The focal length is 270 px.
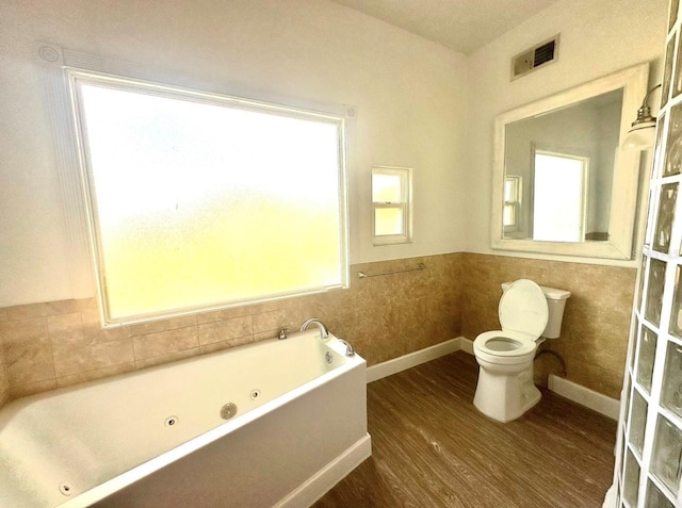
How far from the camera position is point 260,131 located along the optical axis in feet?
5.85

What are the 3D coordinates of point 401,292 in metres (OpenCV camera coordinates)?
(0.52, 0.33, 2.33)

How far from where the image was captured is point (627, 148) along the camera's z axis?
4.42 feet

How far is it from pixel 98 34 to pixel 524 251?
2.96 metres

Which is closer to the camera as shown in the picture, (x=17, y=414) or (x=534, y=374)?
(x=17, y=414)

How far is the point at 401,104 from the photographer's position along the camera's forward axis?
2.17m

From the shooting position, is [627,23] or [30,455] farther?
[627,23]

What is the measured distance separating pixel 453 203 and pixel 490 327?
3.89ft

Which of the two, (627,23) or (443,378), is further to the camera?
(443,378)

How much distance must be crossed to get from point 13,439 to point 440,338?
2.76 metres

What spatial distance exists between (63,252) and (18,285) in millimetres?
216

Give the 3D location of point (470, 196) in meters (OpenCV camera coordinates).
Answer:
(1.23, -0.54, 2.55)

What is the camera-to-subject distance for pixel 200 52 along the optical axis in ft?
4.95

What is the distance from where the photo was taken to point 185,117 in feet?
5.16

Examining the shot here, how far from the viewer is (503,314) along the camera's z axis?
6.89ft

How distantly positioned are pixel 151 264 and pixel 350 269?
1270 mm

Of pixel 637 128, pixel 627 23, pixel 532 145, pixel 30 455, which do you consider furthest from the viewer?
pixel 532 145

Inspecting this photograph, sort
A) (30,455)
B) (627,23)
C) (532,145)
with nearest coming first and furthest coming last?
1. (30,455)
2. (627,23)
3. (532,145)

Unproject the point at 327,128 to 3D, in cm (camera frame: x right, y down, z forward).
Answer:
(-10, -92, 198)

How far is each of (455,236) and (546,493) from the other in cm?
185

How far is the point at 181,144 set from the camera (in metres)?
1.57

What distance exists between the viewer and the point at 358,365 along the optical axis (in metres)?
1.49

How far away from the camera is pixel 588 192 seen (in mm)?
1802
